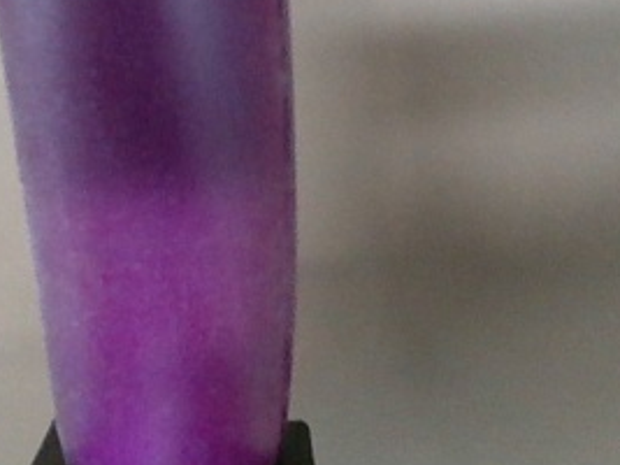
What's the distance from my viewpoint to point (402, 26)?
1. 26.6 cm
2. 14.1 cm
1.

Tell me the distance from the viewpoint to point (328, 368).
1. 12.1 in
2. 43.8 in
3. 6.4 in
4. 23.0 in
1.

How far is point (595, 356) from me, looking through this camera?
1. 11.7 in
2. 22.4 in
1.

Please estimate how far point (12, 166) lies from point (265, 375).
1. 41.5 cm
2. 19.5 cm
2.

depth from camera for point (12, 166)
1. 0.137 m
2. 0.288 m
2.

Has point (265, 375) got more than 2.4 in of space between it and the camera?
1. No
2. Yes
2.

